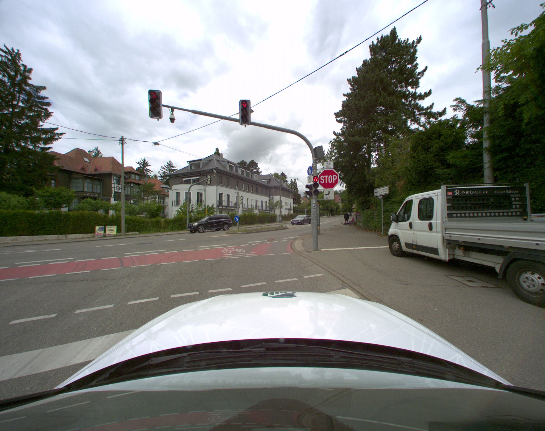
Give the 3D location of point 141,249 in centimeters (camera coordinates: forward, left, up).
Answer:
(986, 653, -167)

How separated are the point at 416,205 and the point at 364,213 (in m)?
12.4

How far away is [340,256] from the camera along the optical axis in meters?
8.36

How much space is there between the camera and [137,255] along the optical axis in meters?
8.18

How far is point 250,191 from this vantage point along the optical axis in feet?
151

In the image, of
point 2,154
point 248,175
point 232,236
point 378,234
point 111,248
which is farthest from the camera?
point 248,175

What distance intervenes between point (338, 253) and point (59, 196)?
34.7 meters

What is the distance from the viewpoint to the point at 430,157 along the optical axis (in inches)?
344

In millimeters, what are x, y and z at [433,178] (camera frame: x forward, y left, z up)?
(9178, -7095, 1590)

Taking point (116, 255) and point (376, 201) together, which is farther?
point (376, 201)

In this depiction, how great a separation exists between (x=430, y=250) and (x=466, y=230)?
131 cm

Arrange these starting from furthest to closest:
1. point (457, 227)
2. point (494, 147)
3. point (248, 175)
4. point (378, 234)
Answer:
point (248, 175), point (378, 234), point (494, 147), point (457, 227)

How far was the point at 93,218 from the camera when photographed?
67.0 ft

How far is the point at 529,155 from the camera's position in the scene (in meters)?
6.03

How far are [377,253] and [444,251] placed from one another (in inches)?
106

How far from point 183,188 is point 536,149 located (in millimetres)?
37524

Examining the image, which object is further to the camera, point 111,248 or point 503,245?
point 111,248

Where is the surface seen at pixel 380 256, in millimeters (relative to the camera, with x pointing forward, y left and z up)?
(7245, -3699, -1483)

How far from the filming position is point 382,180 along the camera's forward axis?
51.6 feet

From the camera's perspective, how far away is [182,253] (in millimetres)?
8489

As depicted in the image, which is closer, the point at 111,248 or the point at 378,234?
the point at 111,248

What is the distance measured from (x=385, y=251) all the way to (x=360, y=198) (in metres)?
11.6

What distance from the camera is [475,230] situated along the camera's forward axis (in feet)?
13.9
